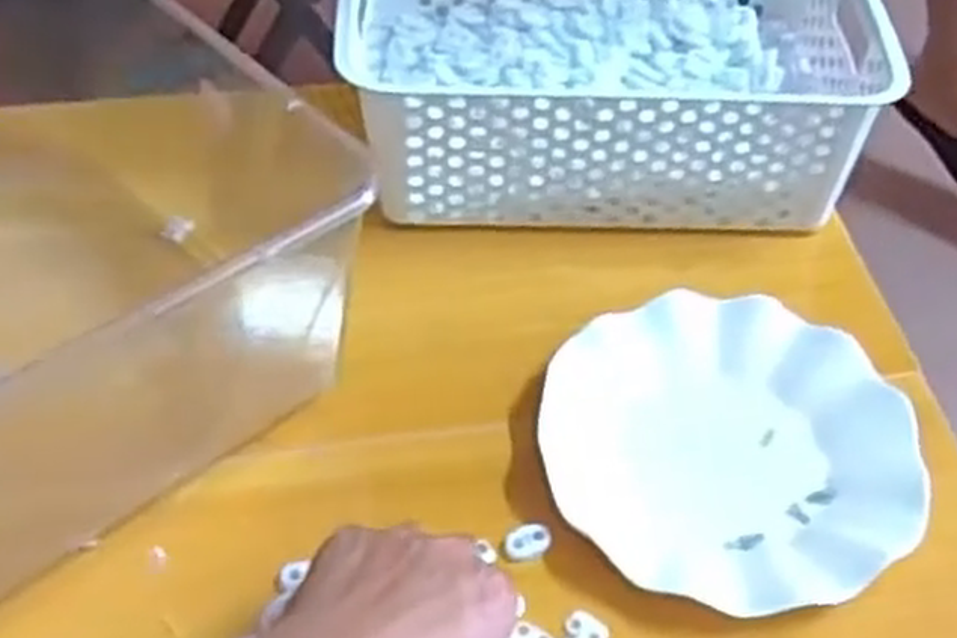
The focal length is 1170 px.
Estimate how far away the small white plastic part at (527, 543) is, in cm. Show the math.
Opposite edges: (503, 542), (551, 542)
Physical size ≈ 2.3 cm
Size in pixels = 551 - 503 = 48 px
Depth = focal length · physical size / size in pixels = 1170 · 2.3 / 48 = 56.1 cm
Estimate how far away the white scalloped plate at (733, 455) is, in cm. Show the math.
Opposite edges: (540, 452), (923, 452)
Physical size ≈ 19.1 cm
Size in pixels = 923 - 540 = 383 px
Depth = focal length · physical size / size in pixels = 1170 · 19.1 / 383 = 58.3 cm
